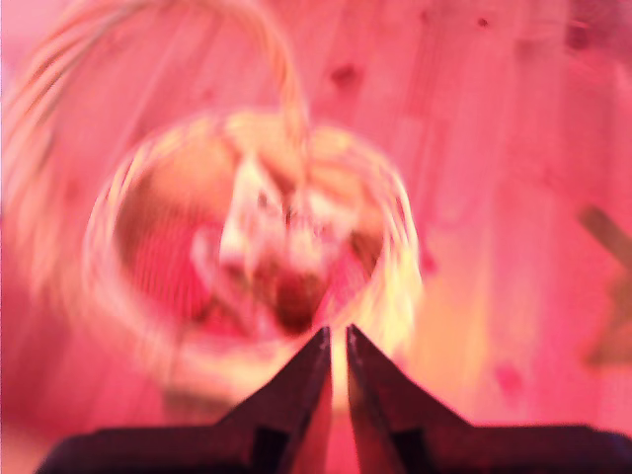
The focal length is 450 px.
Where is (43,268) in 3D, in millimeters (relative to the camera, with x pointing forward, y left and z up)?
(422, 262, -24)

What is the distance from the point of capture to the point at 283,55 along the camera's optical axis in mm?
487

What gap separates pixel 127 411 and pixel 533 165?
0.394 metres

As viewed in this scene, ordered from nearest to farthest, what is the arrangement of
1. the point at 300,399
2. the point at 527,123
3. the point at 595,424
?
the point at 300,399 → the point at 595,424 → the point at 527,123

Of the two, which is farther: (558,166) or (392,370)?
(558,166)

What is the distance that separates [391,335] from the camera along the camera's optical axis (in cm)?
25.6

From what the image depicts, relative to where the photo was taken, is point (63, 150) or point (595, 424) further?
point (63, 150)

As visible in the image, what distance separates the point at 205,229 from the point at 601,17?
0.439 metres

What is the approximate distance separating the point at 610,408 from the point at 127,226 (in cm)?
35.9

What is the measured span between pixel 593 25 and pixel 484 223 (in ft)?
0.817

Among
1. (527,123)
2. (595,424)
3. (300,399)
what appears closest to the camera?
(300,399)

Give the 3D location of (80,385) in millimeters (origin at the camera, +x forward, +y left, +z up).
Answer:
(368, 199, -117)

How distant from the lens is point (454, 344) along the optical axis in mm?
340

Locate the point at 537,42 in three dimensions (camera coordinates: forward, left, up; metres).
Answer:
(0.444, -0.212, 0.197)

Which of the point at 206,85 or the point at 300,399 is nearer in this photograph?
the point at 300,399

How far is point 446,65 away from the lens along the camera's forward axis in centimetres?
44.9

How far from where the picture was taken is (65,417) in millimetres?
360

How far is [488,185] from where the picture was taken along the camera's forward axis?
39.0 centimetres

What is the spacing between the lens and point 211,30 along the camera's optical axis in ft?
1.712

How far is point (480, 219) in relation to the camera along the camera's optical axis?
37.8 centimetres

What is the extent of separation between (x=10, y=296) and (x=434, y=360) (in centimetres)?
38.1

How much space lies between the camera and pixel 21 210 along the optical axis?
456 mm

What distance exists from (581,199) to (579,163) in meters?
0.036
